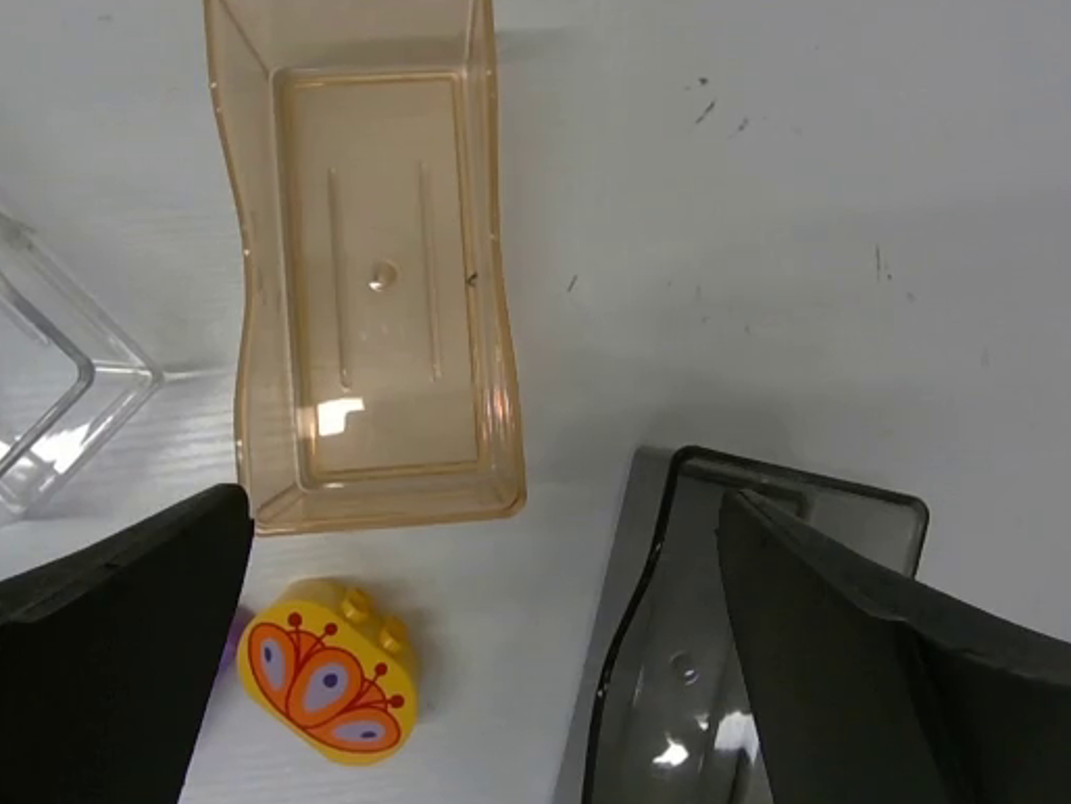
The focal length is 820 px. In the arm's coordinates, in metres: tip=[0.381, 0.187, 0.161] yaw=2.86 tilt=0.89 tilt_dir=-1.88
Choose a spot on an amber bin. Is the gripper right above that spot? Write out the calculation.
Amber bin: at (353, 65)
Going straight down, the gripper lands at: (485, 461)
Offset right in the image ≈ -0.048 m
Offset up in the image ≈ 0.140 m
Image right, in the arm's axes = (cos(yaw), sin(yaw)) = (cos(2.86), sin(2.86)) = (-0.961, 0.278)
Image up, in the arm's axes = (-sin(yaw), cos(yaw)) = (-0.278, -0.961)
Move = offset right × image right + offset up × image up = -0.048 × (-0.961, 0.278) + 0.140 × (-0.278, -0.961) = (0.007, -0.148) m
New position = tip + move = (0.381, 0.187) + (0.007, -0.148) = (0.388, 0.039) m
Distance to move = √(0.007² + (-0.148)²) = 0.148 m
Lined up (within 0.02 m)? 0.148 ≥ 0.02, so no
